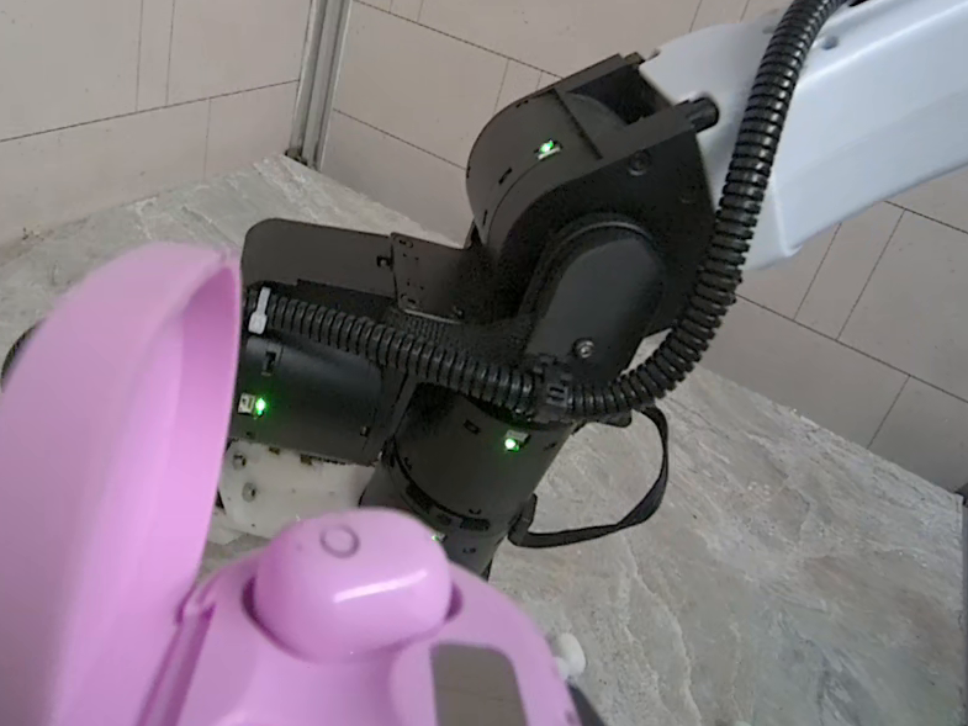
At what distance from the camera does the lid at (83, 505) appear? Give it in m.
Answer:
0.069 m
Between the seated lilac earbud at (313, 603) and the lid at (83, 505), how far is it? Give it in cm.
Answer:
2.5 cm
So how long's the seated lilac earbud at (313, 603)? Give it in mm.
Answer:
20 mm
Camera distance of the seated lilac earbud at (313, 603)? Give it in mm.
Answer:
81 mm
